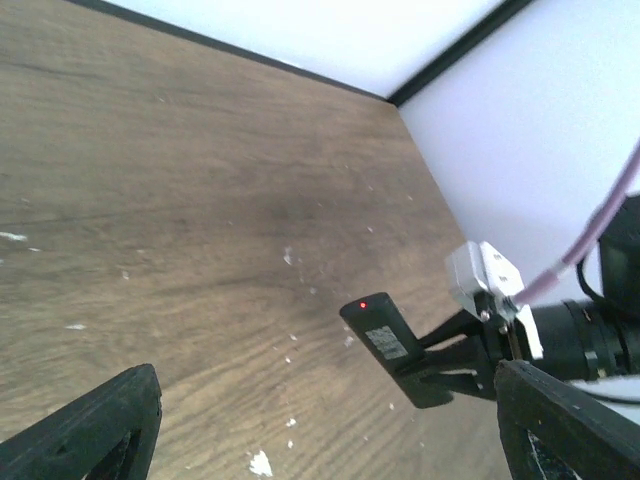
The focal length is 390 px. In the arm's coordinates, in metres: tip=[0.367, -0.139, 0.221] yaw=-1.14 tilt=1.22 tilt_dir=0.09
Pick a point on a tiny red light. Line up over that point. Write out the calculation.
Tiny red light: at (362, 304)
Going straight down, the gripper lands at: (75, 473)
Offset right in the image ≈ 0.122 m
Offset up in the image ≈ 0.106 m
Image right, in the arm's axes = (cos(yaw), sin(yaw)) = (cos(-1.14), sin(-1.14)) = (0.418, -0.909)
Image up, in the arm's axes = (-sin(yaw), cos(yaw)) = (0.909, 0.418)
Move = offset right * image right + offset up * image up = 0.122 * (0.418, -0.909) + 0.106 * (0.909, 0.418) = (0.147, -0.067) m
Goal = tip + move = (0.367, -0.139) + (0.147, -0.067) = (0.514, -0.206) m
Distance to move = sqrt(0.147^2 + (-0.067)^2) = 0.162 m
Lined up already (within 0.02 m)? 0.162 >= 0.02, so no
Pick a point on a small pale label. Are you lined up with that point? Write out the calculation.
Small pale label: at (386, 343)
Going straight down, the gripper lands at: (75, 473)
Offset right in the image ≈ 0.163 m
Offset up in the image ≈ 0.092 m
Image right, in the arm's axes = (cos(yaw), sin(yaw)) = (cos(-1.14), sin(-1.14)) = (0.418, -0.909)
Image up, in the arm's axes = (-sin(yaw), cos(yaw)) = (0.909, 0.418)
Move = offset right * image right + offset up * image up = 0.163 * (0.418, -0.909) + 0.092 * (0.909, 0.418) = (0.152, -0.110) m
Goal = tip + move = (0.367, -0.139) + (0.152, -0.110) = (0.519, -0.249) m
Distance to move = sqrt(0.152^2 + (-0.110)^2) = 0.188 m
Lined up (within 0.02 m)? 0.188 >= 0.02, so no
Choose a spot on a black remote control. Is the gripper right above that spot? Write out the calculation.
Black remote control: at (405, 372)
Going straight down, the gripper lands at: (75, 473)
Offset right in the image ≈ 0.198 m
Offset up in the image ≈ 0.081 m
Image right, in the arm's axes = (cos(yaw), sin(yaw)) = (cos(-1.14), sin(-1.14)) = (0.418, -0.909)
Image up, in the arm's axes = (-sin(yaw), cos(yaw)) = (0.909, 0.418)
Move = offset right * image right + offset up * image up = 0.198 * (0.418, -0.909) + 0.081 * (0.909, 0.418) = (0.156, -0.146) m
Goal = tip + move = (0.367, -0.139) + (0.156, -0.146) = (0.523, -0.285) m
Distance to move = sqrt(0.156^2 + (-0.146)^2) = 0.214 m
Lined up (within 0.02 m)? 0.214 >= 0.02, so no
